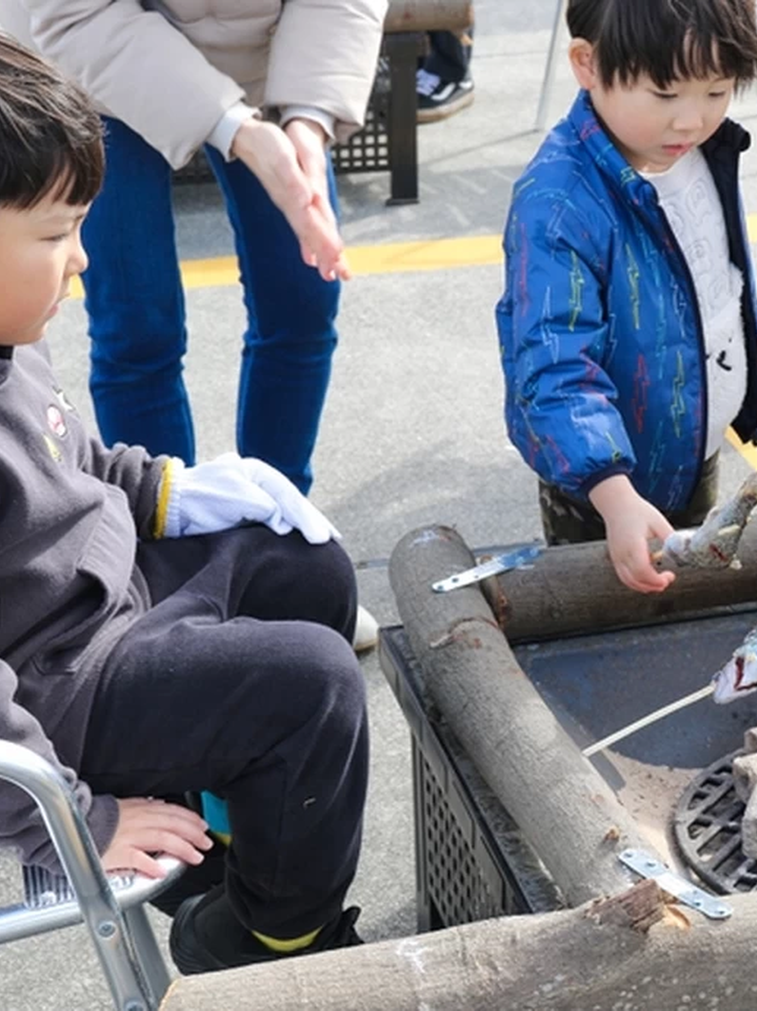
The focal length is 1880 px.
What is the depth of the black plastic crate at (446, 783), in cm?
237.3
